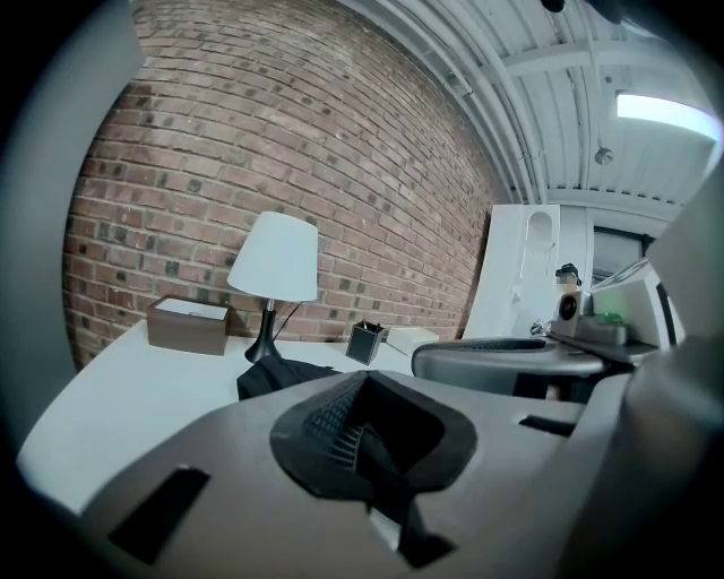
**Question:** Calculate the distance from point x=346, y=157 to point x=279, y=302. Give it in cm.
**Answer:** ~55.7 cm.

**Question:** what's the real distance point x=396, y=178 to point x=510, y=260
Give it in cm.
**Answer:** ~111.6 cm.

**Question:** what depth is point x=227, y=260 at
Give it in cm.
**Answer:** ~40.8 cm.

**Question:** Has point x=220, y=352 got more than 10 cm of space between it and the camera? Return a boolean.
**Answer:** True

